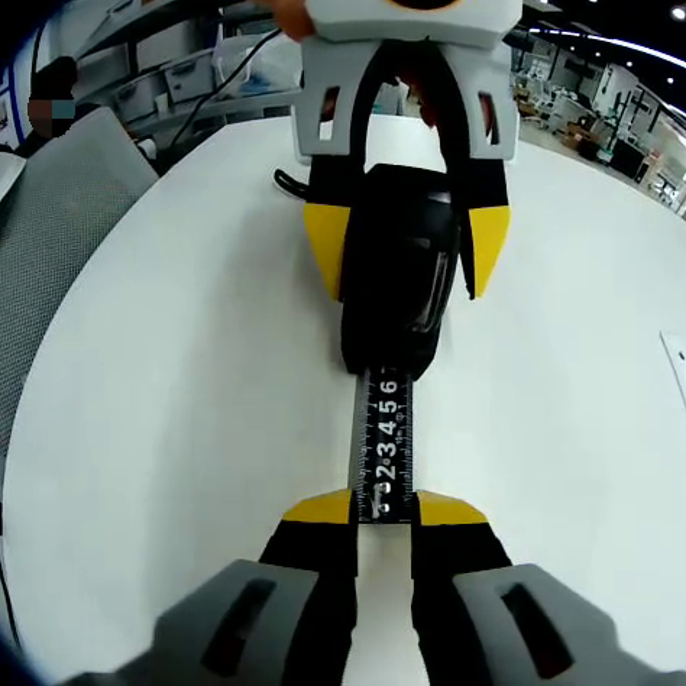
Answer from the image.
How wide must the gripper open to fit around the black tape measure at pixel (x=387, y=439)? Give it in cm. Approx. 2.2 cm.
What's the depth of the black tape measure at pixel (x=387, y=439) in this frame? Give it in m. Approx. 0.126 m.
